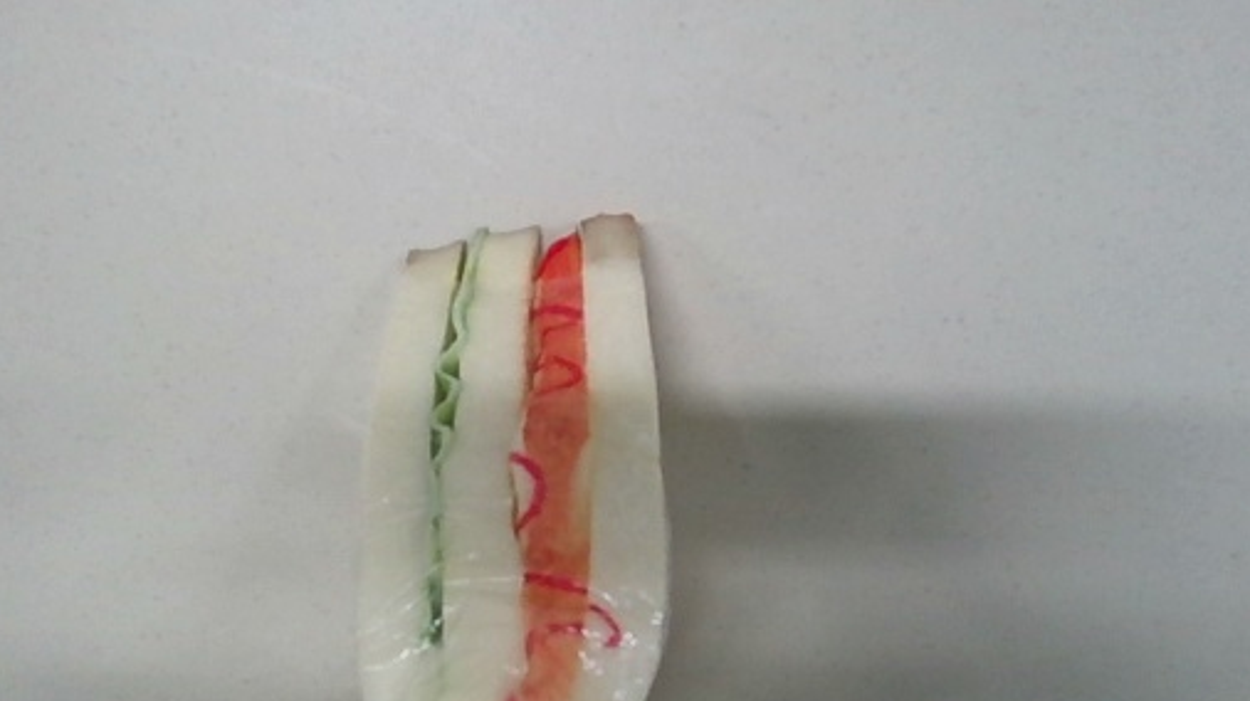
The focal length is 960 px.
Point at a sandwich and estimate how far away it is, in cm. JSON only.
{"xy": [515, 593], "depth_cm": 14.3}
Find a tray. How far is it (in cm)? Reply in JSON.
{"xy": [1011, 697], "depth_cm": 21.4}
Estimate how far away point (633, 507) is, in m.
0.149
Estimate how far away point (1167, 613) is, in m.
0.208
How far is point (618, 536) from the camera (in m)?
0.146
